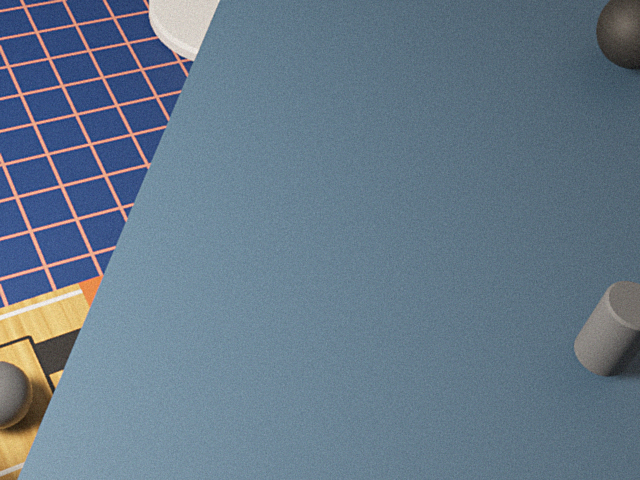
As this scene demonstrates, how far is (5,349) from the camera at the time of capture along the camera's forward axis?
65.7 centimetres

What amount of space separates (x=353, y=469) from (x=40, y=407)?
0.32 m

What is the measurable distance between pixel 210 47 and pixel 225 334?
16.1 centimetres

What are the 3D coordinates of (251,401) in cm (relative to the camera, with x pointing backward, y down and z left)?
(-38.2, 5.9, 2.5)

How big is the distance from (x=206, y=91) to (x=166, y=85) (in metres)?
0.36

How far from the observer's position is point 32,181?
744 mm

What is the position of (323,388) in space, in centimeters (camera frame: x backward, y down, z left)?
(-39.0, 5.5, -0.1)

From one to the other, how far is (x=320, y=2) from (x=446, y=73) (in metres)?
0.07

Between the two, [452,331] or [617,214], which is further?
[617,214]

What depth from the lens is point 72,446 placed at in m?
0.36

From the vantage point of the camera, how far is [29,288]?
0.69m

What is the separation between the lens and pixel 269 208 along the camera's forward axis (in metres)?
0.44

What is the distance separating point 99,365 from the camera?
1.249 ft

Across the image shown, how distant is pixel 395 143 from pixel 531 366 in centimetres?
12.4

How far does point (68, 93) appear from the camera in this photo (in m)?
0.80

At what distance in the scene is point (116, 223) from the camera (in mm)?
733

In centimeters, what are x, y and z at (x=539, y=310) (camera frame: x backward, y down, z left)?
(-43.0, 2.9, -9.0)

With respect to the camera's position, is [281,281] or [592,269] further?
[592,269]

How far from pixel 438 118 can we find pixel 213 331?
0.16m

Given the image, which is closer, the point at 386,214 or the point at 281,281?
the point at 281,281

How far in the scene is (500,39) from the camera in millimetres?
535
